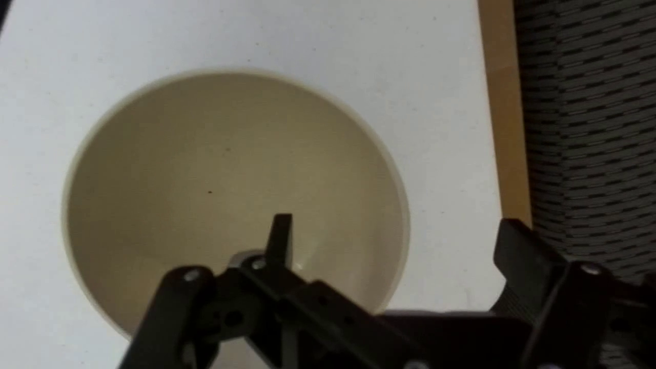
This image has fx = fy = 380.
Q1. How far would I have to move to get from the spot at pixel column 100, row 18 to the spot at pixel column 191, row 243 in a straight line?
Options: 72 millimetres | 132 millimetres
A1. 132 millimetres

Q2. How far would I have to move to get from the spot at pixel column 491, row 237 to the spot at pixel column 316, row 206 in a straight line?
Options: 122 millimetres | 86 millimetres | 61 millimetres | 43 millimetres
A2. 122 millimetres

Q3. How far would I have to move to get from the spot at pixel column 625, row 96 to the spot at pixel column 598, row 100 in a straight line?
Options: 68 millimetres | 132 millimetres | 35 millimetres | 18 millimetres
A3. 18 millimetres

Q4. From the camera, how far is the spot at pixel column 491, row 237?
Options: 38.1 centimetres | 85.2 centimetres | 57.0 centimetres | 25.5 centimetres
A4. 25.5 centimetres

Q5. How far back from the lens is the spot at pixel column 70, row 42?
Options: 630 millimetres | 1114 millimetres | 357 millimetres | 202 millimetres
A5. 202 millimetres

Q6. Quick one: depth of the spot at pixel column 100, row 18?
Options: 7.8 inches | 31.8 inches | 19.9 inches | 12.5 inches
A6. 7.8 inches

